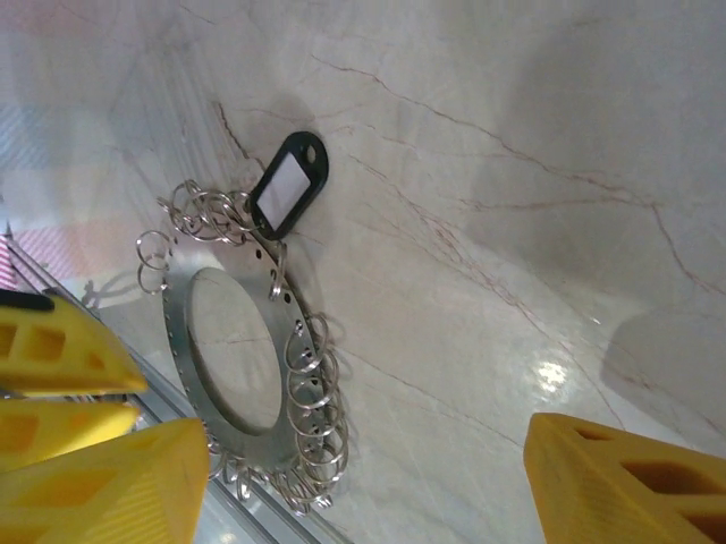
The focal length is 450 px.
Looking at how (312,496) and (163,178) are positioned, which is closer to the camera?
(312,496)

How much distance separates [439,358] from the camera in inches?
5.24

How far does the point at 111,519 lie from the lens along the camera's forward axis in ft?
0.200

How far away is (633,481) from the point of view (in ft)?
0.210

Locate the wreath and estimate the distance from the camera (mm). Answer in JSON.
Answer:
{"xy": [182, 341], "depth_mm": 260}

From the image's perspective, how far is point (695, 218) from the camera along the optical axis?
83 mm

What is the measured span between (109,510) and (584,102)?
11.0 centimetres

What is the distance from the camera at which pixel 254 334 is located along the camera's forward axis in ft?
0.673

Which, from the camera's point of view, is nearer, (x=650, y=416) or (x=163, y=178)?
(x=650, y=416)

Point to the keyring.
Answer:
(289, 181)

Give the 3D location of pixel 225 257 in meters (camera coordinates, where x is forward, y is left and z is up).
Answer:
(0.204, 0.061, 0.007)

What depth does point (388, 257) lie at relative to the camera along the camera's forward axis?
0.451 ft

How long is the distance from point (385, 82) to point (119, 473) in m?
0.110

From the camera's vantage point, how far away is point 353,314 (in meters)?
0.155

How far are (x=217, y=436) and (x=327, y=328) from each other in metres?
0.133

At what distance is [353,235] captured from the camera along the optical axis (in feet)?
0.479

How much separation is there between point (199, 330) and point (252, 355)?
52 millimetres

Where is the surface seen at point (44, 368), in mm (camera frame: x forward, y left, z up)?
(136, 96, -29)

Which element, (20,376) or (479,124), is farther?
(20,376)
